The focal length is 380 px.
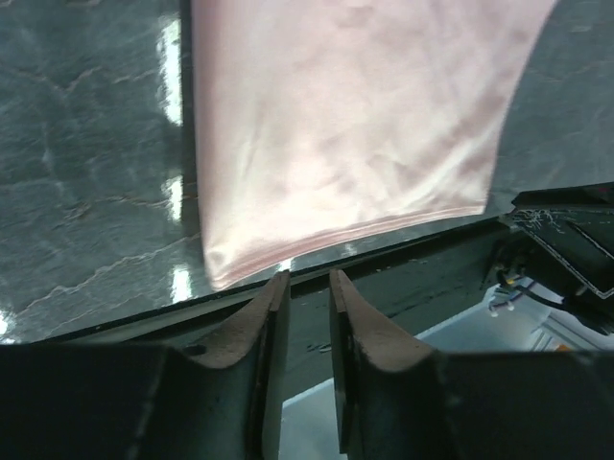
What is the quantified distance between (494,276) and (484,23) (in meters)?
0.311

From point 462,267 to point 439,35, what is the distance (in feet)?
0.842

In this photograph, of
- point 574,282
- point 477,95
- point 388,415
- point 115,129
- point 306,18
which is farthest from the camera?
point 574,282

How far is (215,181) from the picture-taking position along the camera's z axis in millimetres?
184

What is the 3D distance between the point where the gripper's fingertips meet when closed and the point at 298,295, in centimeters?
12.4

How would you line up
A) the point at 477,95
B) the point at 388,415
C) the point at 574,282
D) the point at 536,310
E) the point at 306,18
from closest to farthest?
1. the point at 388,415
2. the point at 306,18
3. the point at 477,95
4. the point at 574,282
5. the point at 536,310

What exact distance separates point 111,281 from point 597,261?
1.008ft

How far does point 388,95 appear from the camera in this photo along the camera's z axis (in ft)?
0.725

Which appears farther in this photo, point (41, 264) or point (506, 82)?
point (506, 82)

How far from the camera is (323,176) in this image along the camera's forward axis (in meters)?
0.224

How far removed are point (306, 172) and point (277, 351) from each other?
13.6cm

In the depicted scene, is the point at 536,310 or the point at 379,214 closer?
the point at 379,214

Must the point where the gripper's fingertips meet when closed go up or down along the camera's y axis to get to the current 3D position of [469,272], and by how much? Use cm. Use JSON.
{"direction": "down", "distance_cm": 2.8}

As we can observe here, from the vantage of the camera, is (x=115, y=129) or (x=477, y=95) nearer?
(x=115, y=129)

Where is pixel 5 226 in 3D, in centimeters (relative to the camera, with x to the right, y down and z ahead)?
(-11.9, -0.2, 14.4)

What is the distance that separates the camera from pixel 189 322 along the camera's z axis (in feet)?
0.738

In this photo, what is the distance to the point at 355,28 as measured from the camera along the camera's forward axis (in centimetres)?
18.7

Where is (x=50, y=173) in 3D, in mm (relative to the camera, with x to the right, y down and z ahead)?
(-101, -22, 144)

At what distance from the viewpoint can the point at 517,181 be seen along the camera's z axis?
38.3 cm

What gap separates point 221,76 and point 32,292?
125 mm

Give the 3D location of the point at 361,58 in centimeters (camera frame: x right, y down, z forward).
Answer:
(2.6, -9.1, 19.8)

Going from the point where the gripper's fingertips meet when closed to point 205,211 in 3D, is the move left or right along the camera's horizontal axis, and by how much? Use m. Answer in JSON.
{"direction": "left", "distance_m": 0.052}

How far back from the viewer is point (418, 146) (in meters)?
0.259

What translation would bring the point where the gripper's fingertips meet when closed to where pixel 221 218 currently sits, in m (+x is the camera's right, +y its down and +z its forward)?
(-0.045, -0.025, 0.045)

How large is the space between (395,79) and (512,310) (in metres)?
0.519

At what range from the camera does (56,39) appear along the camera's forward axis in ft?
0.411

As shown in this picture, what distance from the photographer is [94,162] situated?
0.150 meters
